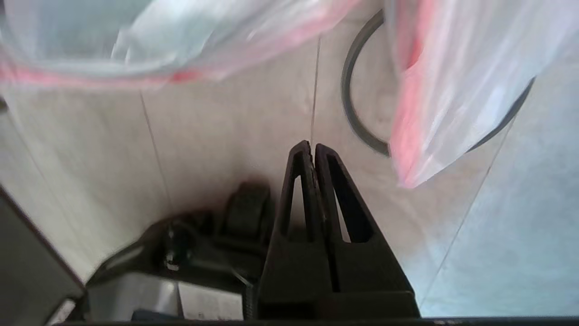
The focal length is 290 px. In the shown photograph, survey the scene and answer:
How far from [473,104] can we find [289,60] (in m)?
0.271

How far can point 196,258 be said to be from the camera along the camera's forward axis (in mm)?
415

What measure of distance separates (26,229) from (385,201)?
93.7 centimetres

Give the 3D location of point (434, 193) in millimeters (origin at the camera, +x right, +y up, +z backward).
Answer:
(267, -55, -532)

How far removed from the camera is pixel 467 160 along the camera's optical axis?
48.5 cm

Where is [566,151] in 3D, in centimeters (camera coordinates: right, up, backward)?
(43.8, 1.8, -45.3)

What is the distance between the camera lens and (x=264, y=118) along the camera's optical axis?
1.639 ft

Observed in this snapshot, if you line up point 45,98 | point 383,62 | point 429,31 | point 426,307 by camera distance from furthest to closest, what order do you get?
point 426,307 > point 45,98 > point 383,62 > point 429,31

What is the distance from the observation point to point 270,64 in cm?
44.7

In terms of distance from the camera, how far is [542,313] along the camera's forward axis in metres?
0.652

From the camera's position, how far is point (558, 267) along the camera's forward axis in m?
0.583

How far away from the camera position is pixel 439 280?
2.153ft

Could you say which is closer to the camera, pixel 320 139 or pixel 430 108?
pixel 430 108

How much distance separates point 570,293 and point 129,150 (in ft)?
3.202

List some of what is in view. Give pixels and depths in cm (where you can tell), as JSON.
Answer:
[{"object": "hoop", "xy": [351, 104]}, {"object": "bag", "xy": [434, 104], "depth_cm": 24.1}]

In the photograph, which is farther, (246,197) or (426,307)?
(426,307)

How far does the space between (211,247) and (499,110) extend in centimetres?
38.3

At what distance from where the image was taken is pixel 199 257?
415 mm
